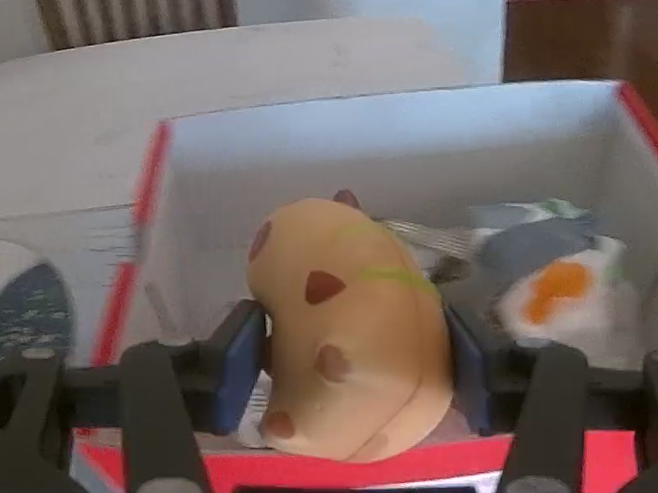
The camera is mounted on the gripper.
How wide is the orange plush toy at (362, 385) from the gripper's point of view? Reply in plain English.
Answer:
Best guess: 36 mm.
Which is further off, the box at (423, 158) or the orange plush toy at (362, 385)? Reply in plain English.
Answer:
It would be the box.
